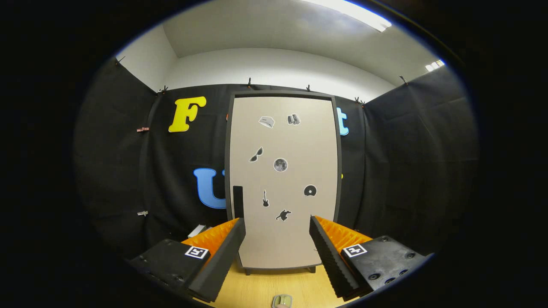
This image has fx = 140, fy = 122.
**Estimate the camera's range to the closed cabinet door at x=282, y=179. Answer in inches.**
16.9in

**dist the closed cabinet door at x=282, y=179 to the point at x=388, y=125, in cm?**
109.6cm

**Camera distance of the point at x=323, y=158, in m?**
0.435m

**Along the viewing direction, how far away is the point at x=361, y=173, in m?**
1.074m

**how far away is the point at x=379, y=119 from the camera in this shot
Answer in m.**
0.962m

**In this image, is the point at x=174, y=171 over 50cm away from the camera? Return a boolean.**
true

